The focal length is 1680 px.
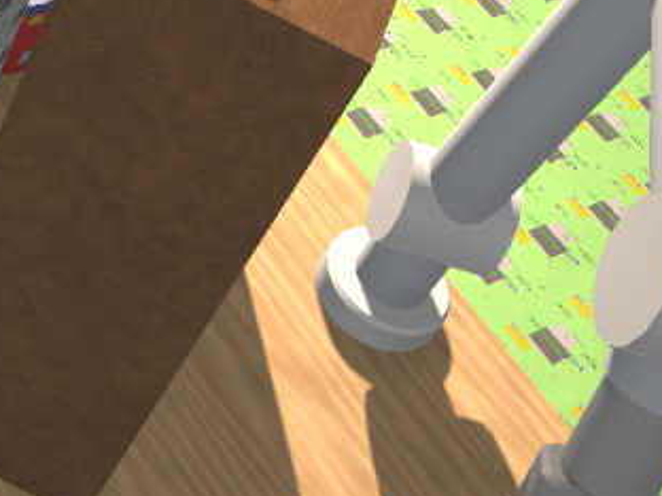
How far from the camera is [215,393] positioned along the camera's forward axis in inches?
57.43

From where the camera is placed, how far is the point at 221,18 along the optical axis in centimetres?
96.4

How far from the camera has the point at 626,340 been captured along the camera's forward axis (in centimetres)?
101.1

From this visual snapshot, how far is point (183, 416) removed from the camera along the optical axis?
1.428m

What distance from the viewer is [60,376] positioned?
121.1 cm

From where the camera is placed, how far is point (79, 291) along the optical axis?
114.6 centimetres
